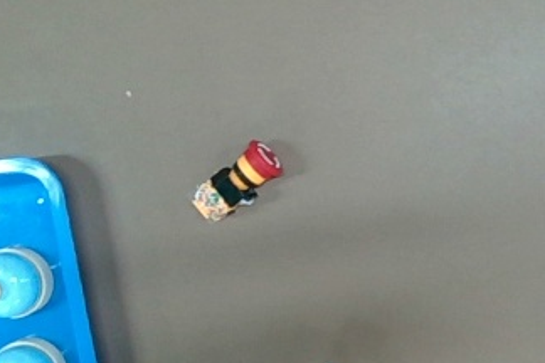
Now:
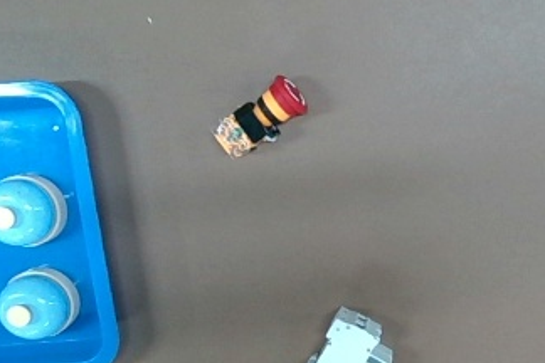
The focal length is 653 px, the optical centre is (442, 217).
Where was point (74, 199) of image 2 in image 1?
[60, 269]
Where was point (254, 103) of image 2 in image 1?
[230, 168]
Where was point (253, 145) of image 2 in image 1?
[230, 209]
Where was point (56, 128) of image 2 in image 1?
[41, 201]
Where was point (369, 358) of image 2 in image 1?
out of view
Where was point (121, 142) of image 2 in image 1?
[104, 211]
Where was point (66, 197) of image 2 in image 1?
[52, 268]
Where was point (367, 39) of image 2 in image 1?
[337, 101]
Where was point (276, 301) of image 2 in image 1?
[260, 361]
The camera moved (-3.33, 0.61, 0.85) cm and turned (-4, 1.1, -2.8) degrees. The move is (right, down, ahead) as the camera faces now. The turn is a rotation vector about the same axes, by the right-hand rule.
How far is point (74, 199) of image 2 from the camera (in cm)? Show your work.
In image 1: (60, 269)
Lens distortion: small
Without the rotation = (60, 269) rotated by (4, -1.1, 2.8) degrees = (43, 204)
Disparity in x = 43 - 74 = -31 px
Pixels from centre = 43 - 442 = -399 px
Depth = (focal length * move right - pixels from centre * move ahead) / disparity = (653 * (-3.33) - (-399) * 0.85) / (-31) = (-2174.49 - (-339.15)) / (-31) = -1835.34 / (-31) = 59.2 cm
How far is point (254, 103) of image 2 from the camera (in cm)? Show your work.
In image 1: (230, 168)
Lens distortion: small
Without the rotation = (230, 168) rotated by (4, -1.1, 2.8) degrees = (218, 111)
Disparity in x = 218 - 254 = -36 px
Pixels from centre = 218 - 442 = -224 px
Depth = (focal length * move right - pixels from centre * move ahead) / disparity = (653 * (-3.33) - (-224) * 0.85) / (-36) = (-2174.49 - (-190.4)) / (-36) = -1984.09 / (-36) = 55.1 cm
